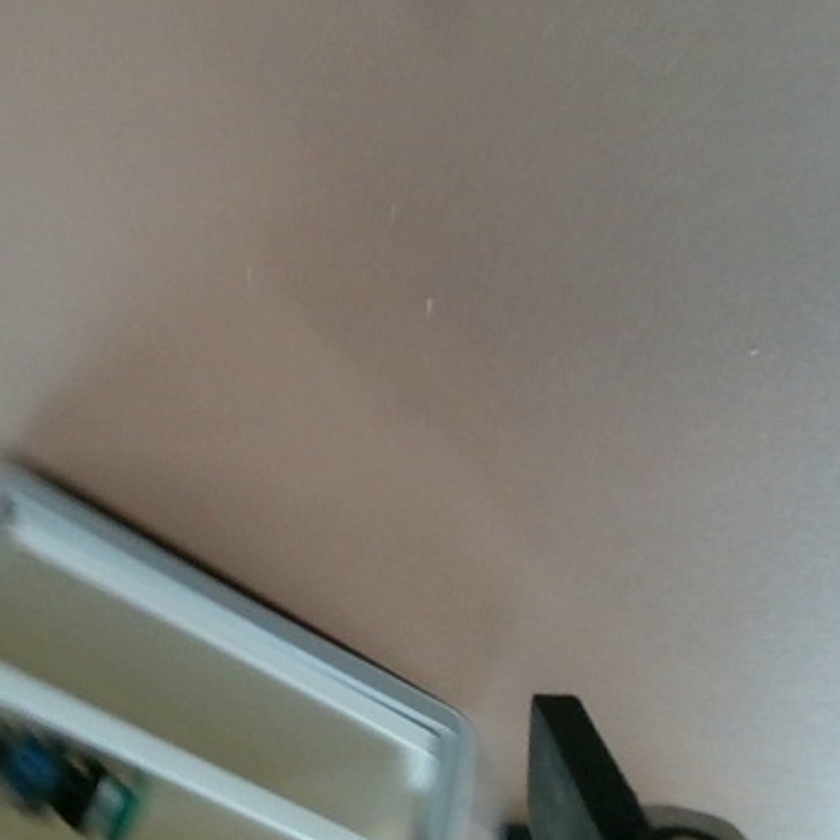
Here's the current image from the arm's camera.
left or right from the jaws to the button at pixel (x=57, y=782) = left
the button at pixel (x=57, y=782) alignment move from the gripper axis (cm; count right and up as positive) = [-10.6, -14.0]
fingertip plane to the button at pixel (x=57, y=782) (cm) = 25.1
